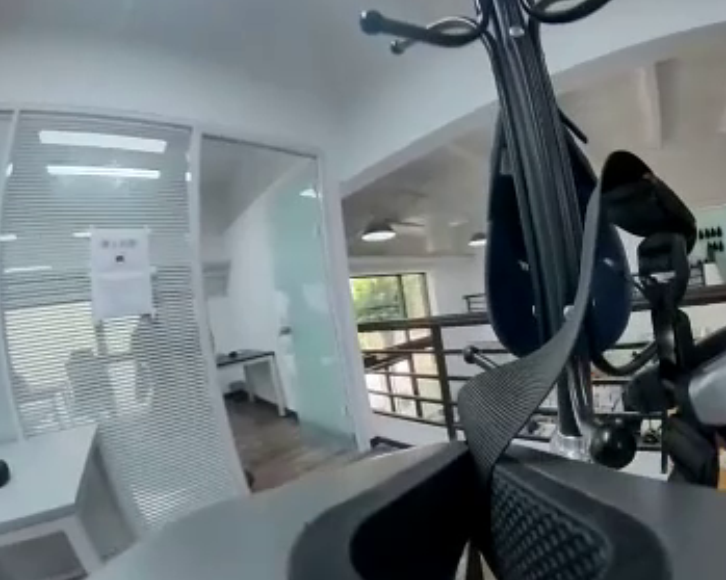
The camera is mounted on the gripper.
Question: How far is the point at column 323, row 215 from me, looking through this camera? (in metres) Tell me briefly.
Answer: It's roughly 2.4m from the lens.

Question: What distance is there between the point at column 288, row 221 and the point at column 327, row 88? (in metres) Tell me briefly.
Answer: 1.2m

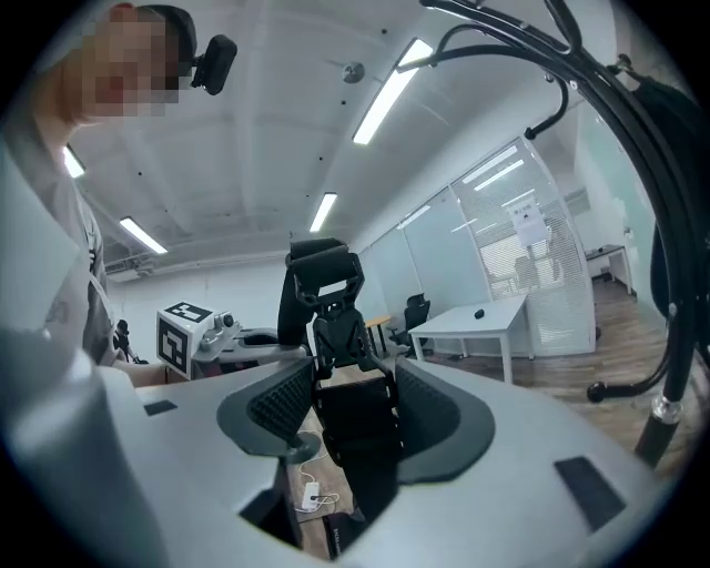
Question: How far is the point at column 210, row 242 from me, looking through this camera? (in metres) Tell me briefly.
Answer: It's roughly 3.4m from the lens.

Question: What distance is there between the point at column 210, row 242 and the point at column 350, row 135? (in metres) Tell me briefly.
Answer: 4.0m

